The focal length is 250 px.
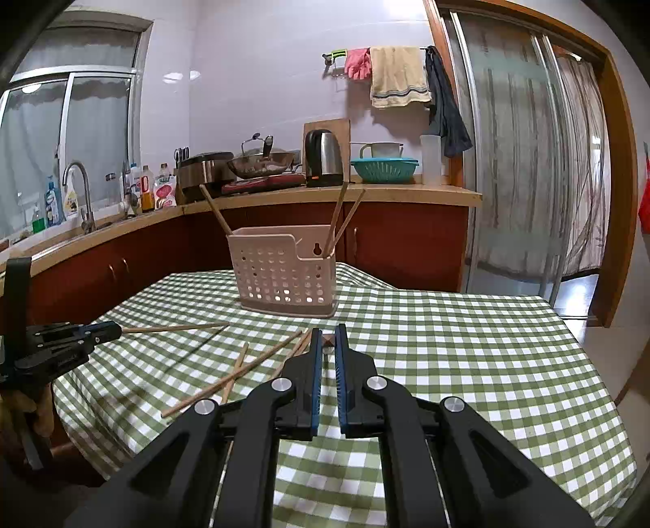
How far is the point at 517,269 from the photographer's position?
130.6cm

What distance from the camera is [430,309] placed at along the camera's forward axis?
16.36 inches

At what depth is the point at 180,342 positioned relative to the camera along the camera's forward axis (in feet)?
1.17

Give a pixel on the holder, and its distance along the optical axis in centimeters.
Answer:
(284, 272), 39.9 centimeters

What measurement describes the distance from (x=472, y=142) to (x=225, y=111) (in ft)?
4.95

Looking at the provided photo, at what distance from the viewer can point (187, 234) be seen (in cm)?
99.3

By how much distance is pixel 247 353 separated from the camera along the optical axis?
1.107ft

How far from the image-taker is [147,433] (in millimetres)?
185

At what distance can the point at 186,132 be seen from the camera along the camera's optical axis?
1402 mm

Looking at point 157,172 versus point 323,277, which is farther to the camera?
point 157,172

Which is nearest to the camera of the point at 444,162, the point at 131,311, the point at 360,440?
the point at 360,440

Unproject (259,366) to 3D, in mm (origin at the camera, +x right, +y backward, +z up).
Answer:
(-92, -312, -125)

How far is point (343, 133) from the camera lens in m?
1.12

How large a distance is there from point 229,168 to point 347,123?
0.62m

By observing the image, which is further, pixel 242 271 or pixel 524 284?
pixel 524 284

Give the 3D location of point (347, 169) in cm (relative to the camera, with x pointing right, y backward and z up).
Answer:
(10.0, -115.0, 51.2)

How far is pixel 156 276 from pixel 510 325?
1137 mm

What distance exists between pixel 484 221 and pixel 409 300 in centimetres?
123.5
